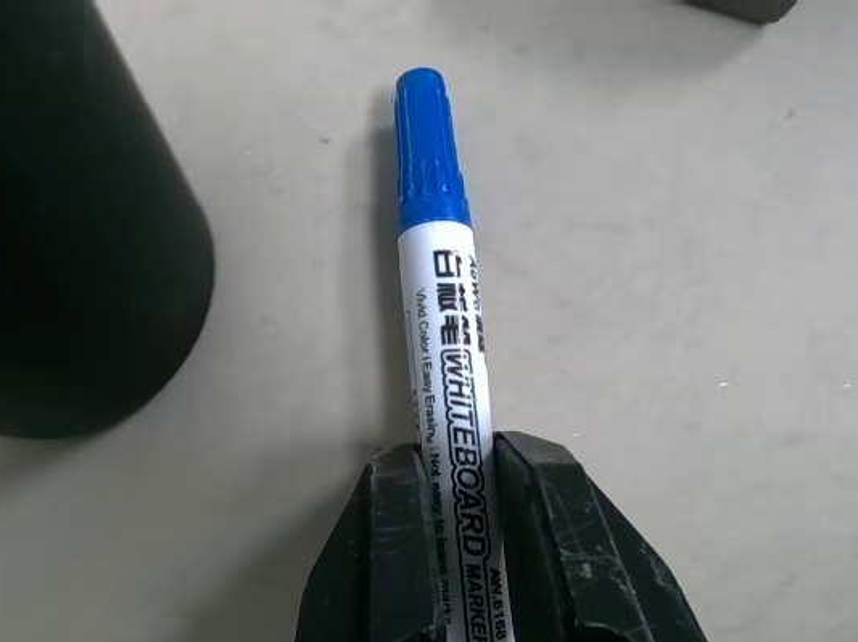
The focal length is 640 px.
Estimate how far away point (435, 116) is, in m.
0.121
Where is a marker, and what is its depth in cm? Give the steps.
Position in the image: (437, 242)
Edge pixels: (416, 425), (490, 417)
Size in pixels = √((490 − 416)² + (425 − 417)²) = 74 px
Physical size ≈ 1.2 cm
Distance = focal length × physical size ÷ size in pixels = 640 × 1.2 ÷ 74 = 10.4 cm
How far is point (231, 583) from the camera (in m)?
0.107
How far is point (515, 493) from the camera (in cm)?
8.5
